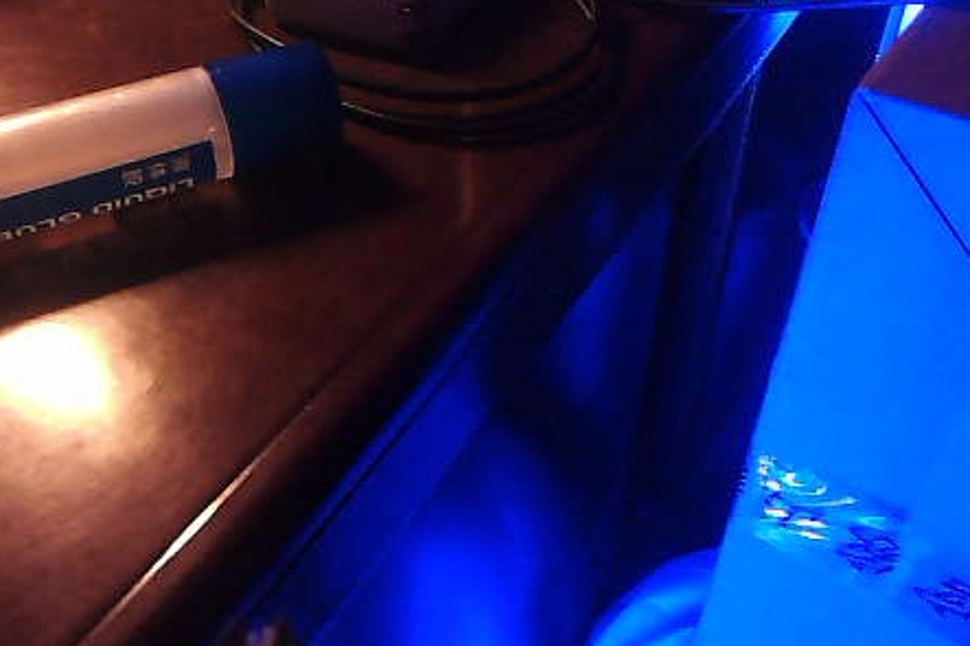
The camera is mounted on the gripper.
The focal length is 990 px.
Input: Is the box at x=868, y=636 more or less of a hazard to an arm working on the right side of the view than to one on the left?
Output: more
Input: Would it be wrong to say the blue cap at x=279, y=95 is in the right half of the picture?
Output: yes
